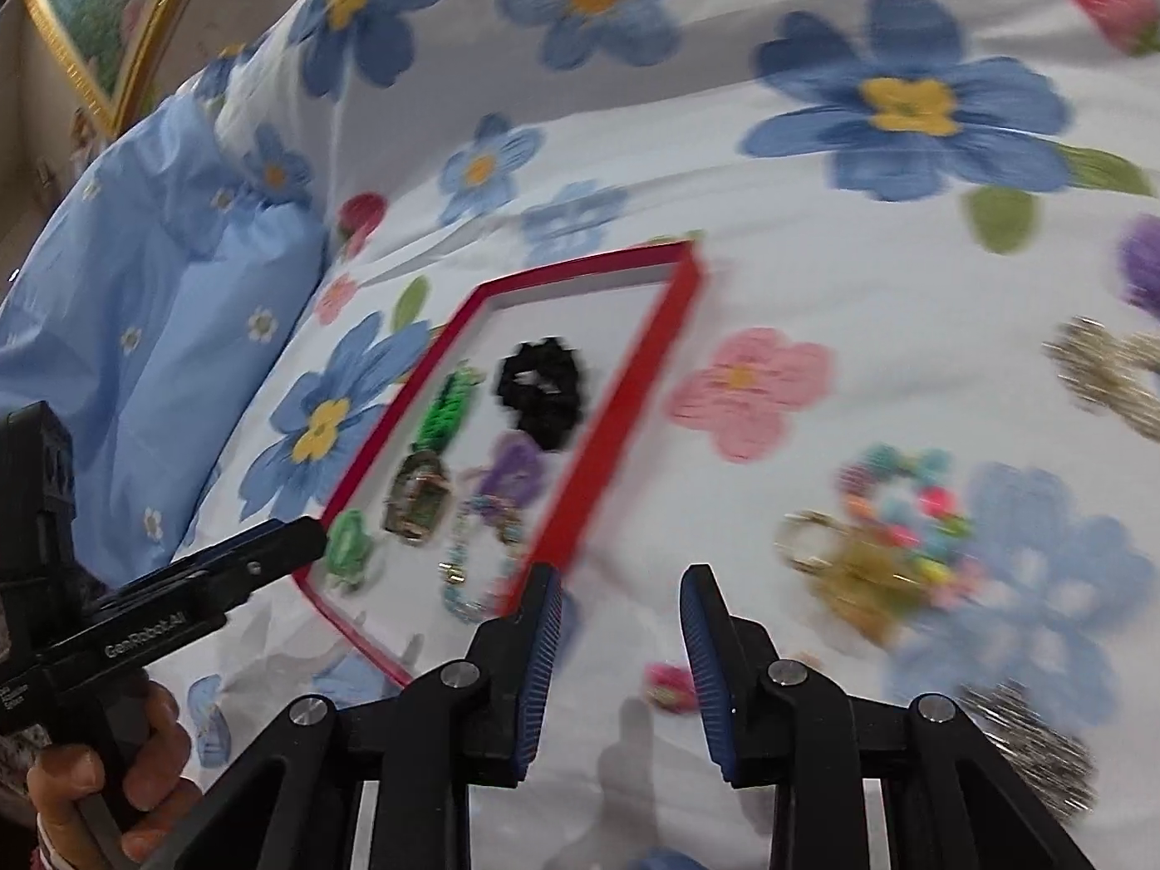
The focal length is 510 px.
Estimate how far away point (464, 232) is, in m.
0.475
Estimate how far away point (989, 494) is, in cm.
15.3
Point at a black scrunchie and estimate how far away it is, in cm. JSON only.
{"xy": [538, 380], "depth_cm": 30.6}
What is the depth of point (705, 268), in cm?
30.4
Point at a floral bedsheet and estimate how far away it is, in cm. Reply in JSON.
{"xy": [912, 110], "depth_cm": 28.5}
